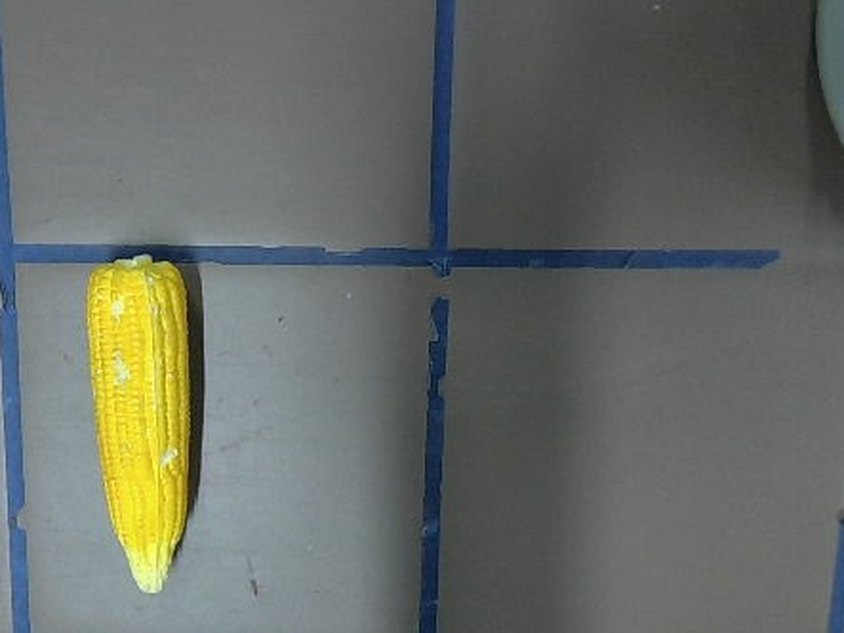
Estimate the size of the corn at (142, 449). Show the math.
Actual size ~ 16.0 cm
Endpoints: (134, 258), (148, 591)
Size in pixels = sqrt((148 - 134)**2 + (591 - 258)**2) = 333 px
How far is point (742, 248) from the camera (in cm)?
41.5
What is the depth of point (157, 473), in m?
0.401
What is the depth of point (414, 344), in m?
0.427
